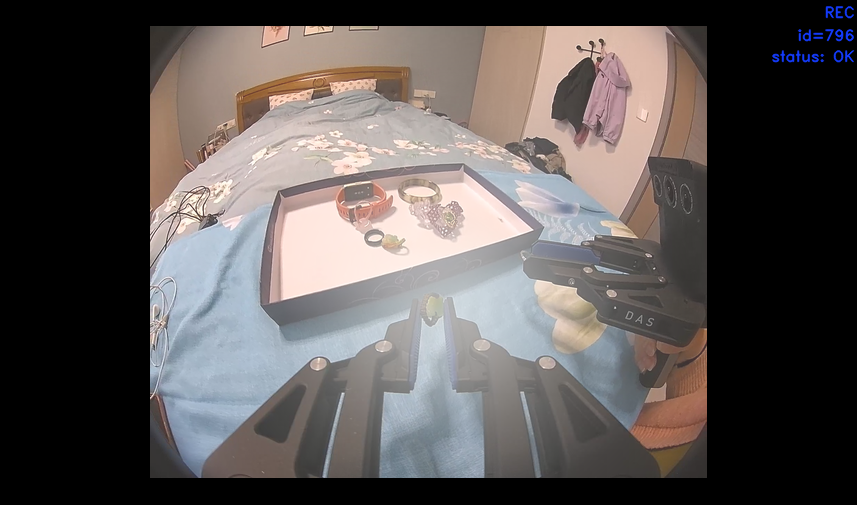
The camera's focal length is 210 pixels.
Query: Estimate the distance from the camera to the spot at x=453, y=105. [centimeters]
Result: 214.8 cm
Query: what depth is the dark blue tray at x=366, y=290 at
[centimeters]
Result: 15.9 cm
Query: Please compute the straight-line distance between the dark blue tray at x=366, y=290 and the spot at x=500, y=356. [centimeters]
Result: 11.7 cm
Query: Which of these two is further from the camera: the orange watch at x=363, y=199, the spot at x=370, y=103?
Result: the spot at x=370, y=103
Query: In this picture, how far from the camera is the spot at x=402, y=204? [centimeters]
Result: 28.2 cm
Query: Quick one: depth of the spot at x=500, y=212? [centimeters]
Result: 29.9 cm
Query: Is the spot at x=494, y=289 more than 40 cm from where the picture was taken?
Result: no
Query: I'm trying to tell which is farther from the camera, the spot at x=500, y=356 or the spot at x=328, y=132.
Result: the spot at x=328, y=132
